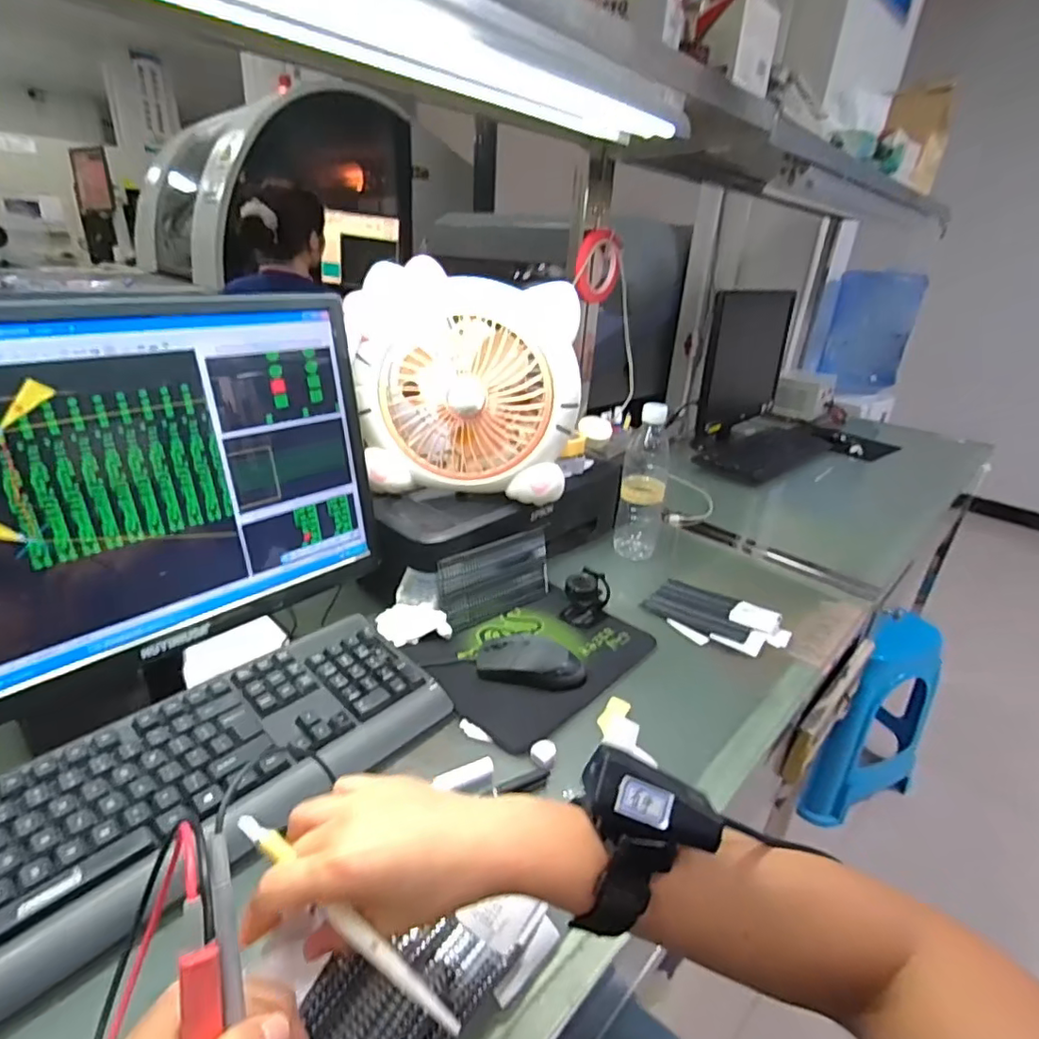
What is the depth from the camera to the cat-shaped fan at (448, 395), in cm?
67.9
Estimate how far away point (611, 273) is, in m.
0.99
